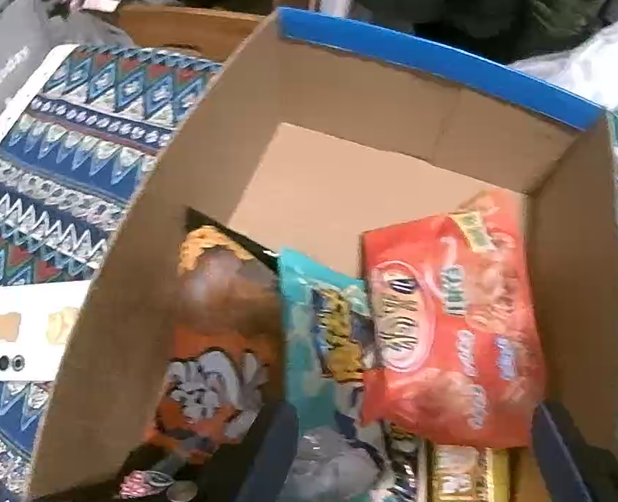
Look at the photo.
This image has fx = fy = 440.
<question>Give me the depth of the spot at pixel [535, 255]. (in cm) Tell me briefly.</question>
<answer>The estimated depth of the spot at pixel [535, 255] from the camera is 28.0cm.</answer>
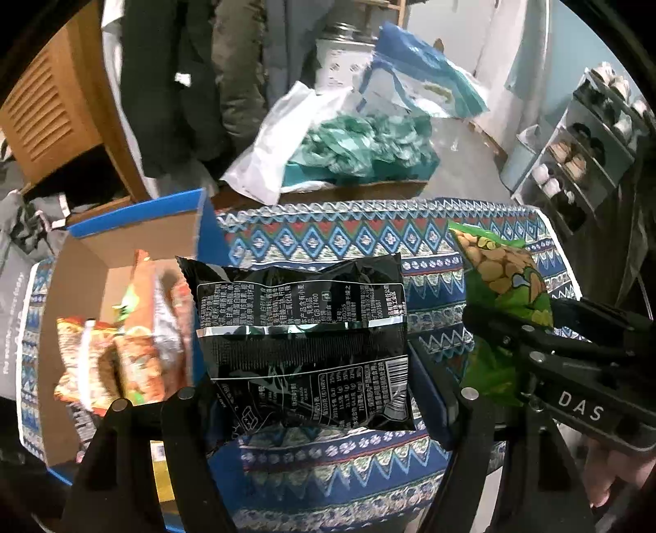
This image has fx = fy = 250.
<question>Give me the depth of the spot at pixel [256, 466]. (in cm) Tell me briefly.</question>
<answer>The estimated depth of the spot at pixel [256, 466] from the camera is 19.2cm.</answer>
